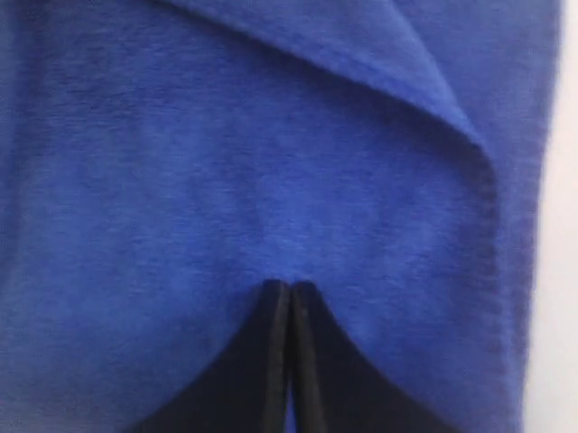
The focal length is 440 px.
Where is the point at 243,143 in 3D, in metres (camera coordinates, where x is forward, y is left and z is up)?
(0.113, 0.011, 0.014)

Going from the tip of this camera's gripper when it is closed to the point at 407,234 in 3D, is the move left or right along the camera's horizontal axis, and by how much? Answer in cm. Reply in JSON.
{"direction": "right", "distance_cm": 3.1}

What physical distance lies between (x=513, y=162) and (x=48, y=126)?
11.6 centimetres

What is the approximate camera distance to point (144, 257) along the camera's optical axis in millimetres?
112

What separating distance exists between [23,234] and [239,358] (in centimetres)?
7.0

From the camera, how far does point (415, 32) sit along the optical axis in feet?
0.356

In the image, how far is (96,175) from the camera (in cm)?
11.3

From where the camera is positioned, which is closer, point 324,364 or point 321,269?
point 324,364

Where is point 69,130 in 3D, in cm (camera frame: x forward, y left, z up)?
(11.4, 5.5, 1.7)

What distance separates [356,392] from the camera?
0.069 m

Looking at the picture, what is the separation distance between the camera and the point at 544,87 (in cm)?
10.7

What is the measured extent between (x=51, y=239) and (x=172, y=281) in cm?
3.2

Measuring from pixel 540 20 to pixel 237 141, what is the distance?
0.077 meters

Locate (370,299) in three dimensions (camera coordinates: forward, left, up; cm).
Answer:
(11.1, -2.1, -2.6)

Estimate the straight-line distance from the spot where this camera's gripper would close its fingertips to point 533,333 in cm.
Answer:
6.6

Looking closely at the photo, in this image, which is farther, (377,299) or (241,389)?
(377,299)

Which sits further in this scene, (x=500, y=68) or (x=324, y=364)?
(x=500, y=68)

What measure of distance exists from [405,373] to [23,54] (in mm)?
123

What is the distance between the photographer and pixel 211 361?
0.371 ft

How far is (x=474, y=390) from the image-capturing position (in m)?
0.109

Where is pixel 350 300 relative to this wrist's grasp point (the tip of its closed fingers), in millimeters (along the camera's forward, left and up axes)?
(-9, -16, 6)

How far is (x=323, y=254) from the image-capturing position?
112 mm

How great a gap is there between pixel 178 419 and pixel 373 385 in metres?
0.030

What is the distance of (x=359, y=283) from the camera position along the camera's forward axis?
111mm
